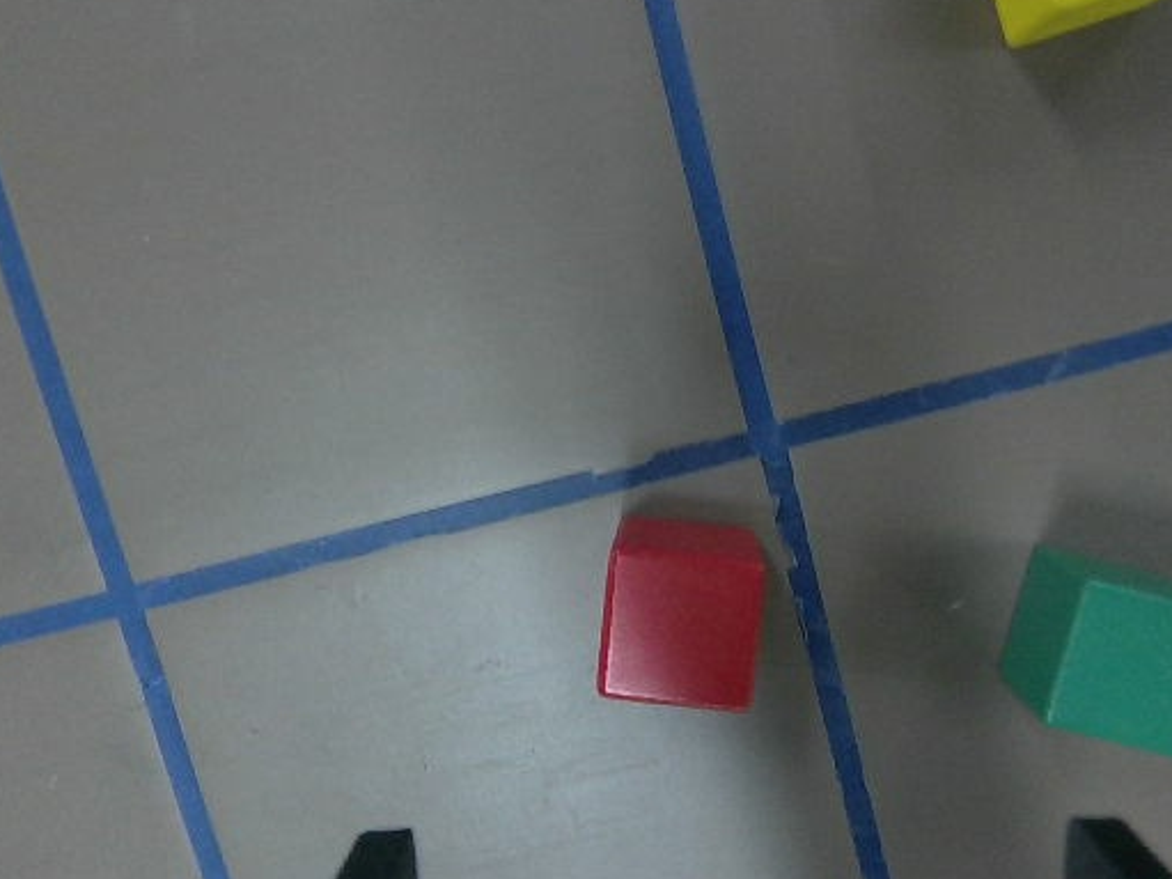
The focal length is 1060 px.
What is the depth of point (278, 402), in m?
0.37
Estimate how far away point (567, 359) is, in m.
0.37
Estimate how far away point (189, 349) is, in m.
0.37
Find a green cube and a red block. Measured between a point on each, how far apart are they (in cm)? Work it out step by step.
Green cube: at (1115, 655), depth ~ 33.0 cm
Red block: at (686, 581), depth ~ 32.1 cm
Difference in the image plane ~ 13.6 cm
Depth difference = 33.0 - 32.1 = 0.9 cm
Total distance = sqrt(difference in the image plane**2 + depth difference**2) = sqrt(13.6**2 + 0.9**2) = 13.6 cm
